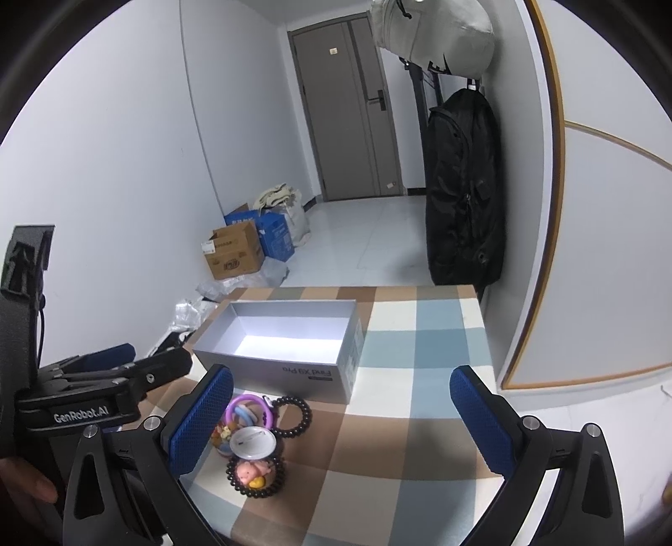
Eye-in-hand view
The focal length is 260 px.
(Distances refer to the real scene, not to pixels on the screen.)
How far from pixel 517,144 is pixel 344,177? 236.6 cm
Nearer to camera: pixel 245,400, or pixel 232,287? pixel 245,400
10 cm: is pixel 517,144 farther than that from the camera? yes
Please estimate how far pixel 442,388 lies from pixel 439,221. 36.1 cm
